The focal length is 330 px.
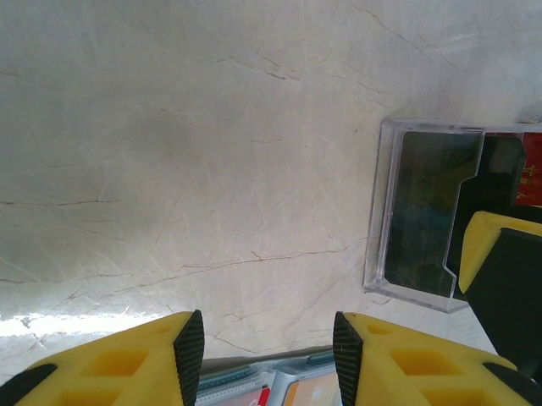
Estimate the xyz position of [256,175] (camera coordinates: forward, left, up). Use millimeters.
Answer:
(141, 4, 12)

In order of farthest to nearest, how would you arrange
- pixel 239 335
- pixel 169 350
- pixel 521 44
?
pixel 521 44 > pixel 239 335 > pixel 169 350

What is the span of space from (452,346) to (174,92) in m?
0.107

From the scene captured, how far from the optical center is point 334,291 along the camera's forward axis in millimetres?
193

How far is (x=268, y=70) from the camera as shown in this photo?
13.2 cm

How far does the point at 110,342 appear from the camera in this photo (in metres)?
0.071

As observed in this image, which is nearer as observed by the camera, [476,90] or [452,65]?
[452,65]

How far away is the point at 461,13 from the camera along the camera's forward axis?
204mm

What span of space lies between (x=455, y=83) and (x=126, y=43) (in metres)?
0.208

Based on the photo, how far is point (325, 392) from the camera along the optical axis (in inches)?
7.65

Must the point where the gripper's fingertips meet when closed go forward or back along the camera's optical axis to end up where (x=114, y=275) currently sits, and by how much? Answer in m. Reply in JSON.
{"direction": "forward", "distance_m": 0.022}

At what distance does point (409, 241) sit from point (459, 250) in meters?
0.028

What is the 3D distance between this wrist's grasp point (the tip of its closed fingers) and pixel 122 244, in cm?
5.9

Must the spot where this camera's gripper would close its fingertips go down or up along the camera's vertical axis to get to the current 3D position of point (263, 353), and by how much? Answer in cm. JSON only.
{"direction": "down", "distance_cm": 4.1}

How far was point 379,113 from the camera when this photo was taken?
180mm

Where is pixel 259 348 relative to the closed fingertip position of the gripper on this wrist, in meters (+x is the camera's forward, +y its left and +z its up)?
(0.074, 0.004, -0.038)

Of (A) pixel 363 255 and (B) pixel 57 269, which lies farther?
(A) pixel 363 255

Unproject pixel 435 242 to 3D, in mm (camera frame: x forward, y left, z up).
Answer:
(182, -93, -21)

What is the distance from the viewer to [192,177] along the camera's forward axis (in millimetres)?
124

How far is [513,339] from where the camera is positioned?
128 millimetres

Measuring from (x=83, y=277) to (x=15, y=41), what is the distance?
7.1 cm

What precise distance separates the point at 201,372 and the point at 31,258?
3.46 inches

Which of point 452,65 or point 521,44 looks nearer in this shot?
point 452,65

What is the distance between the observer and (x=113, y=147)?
0.346ft

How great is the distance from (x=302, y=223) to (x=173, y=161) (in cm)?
7.3

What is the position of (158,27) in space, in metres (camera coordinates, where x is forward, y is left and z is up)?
(0.105, 0.034, 0.056)

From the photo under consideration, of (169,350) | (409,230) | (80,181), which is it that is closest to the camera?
(169,350)
